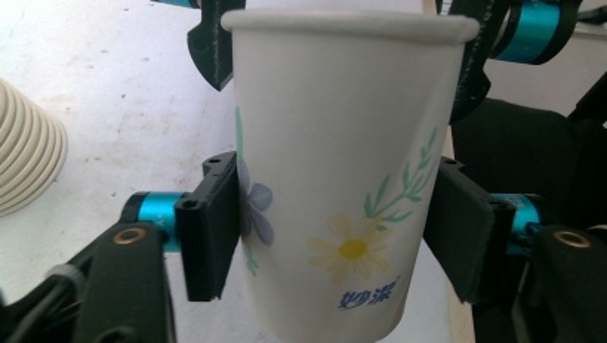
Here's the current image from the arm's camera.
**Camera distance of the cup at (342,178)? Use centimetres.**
6.4 cm, roughly.

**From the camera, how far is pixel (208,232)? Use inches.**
That's 2.7 in.

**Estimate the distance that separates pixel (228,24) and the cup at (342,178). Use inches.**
roughly 1.5 in

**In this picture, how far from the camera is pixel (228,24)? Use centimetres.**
About 6.4 cm.

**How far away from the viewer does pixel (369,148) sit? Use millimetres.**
Around 62 mm.

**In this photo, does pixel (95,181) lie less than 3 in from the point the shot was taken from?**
no

